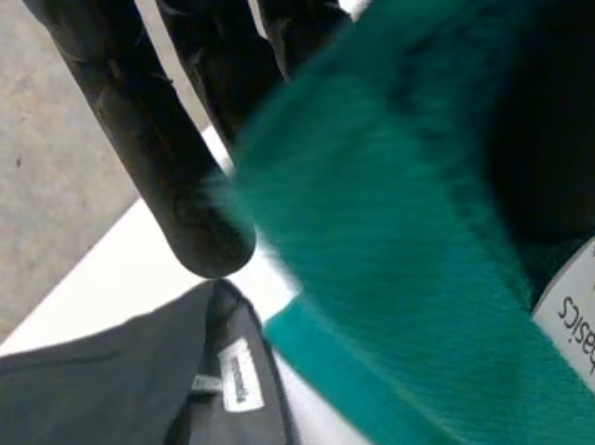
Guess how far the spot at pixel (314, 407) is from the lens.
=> approx. 27.9 centimeters
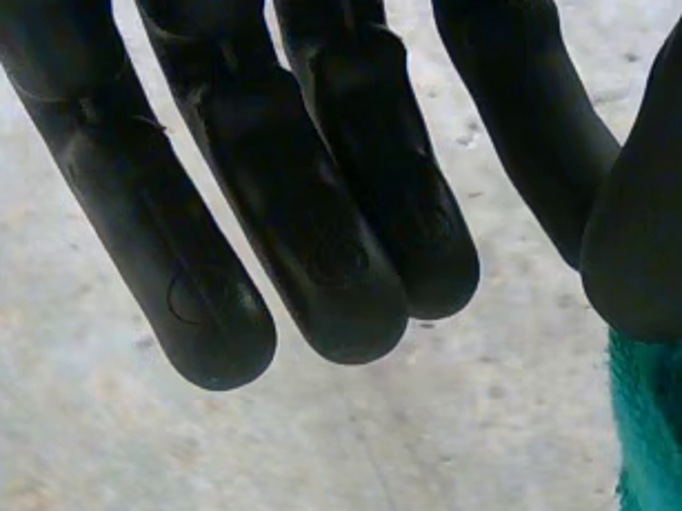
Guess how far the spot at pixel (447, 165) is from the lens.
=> approx. 76.1 centimeters
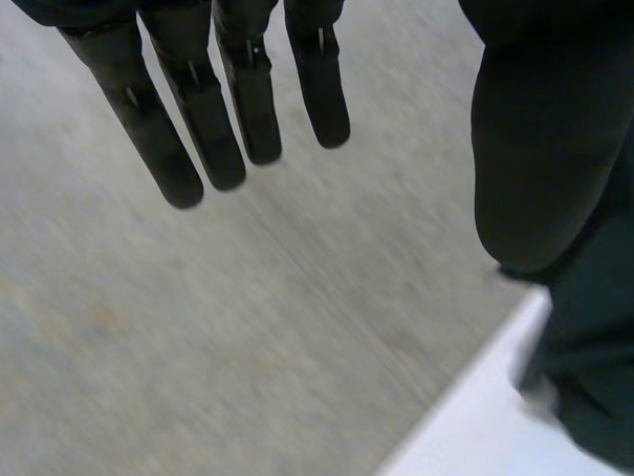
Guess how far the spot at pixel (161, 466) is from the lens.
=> approx. 51.1 centimeters
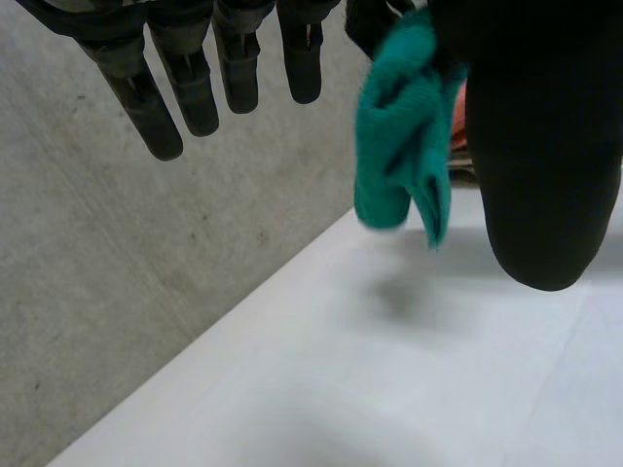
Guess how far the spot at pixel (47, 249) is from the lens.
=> approx. 55.2 centimeters
